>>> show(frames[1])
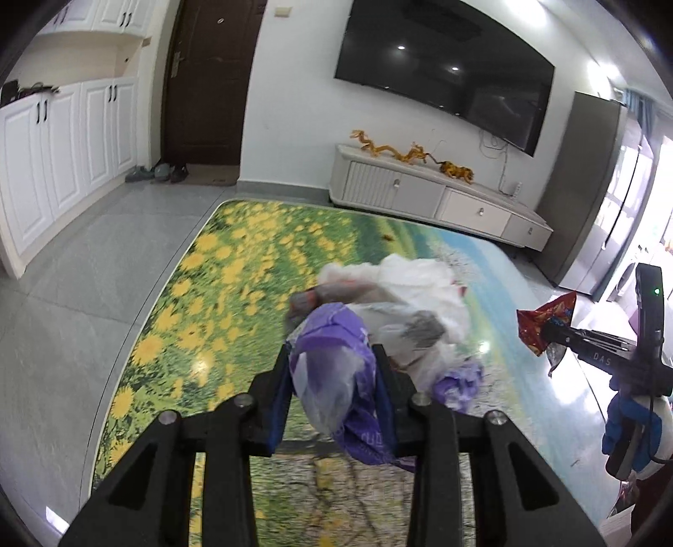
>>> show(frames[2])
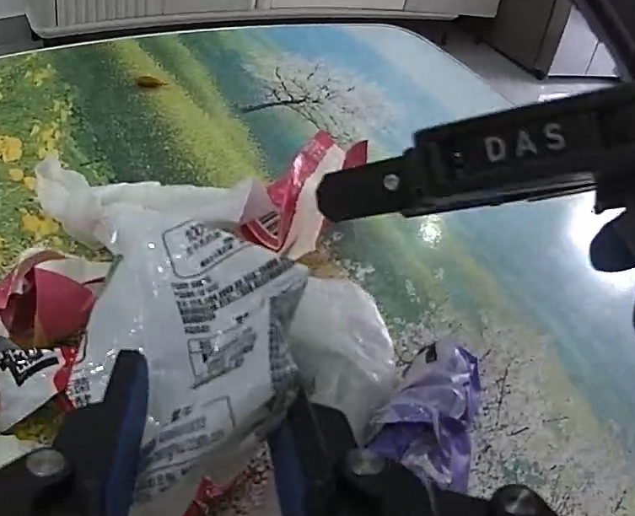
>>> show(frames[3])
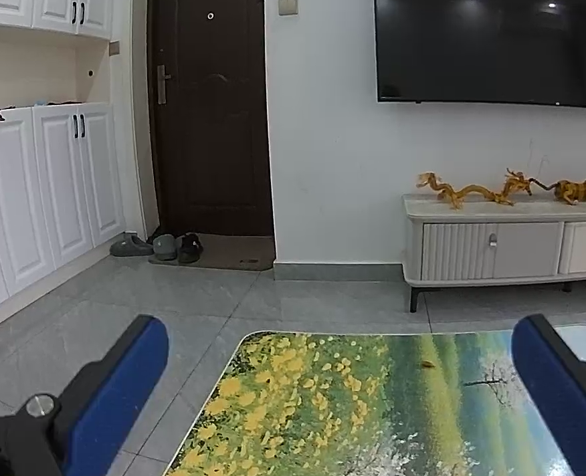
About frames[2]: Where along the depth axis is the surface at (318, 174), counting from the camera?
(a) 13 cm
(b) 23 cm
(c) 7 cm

b

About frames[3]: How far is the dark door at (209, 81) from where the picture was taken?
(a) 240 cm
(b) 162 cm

a

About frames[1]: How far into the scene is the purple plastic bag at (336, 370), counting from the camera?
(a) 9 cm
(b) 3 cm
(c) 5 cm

a

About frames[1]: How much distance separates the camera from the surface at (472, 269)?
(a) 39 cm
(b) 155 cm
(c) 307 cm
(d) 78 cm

a

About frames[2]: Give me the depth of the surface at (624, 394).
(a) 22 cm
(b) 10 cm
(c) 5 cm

a

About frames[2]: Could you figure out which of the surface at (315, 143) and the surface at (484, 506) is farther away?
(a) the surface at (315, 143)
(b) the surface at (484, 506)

a

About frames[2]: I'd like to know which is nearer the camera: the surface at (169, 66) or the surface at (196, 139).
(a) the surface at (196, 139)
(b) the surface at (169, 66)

a

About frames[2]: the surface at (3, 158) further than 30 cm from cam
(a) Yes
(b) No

b

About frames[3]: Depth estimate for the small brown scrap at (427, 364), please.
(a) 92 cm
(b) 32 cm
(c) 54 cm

c

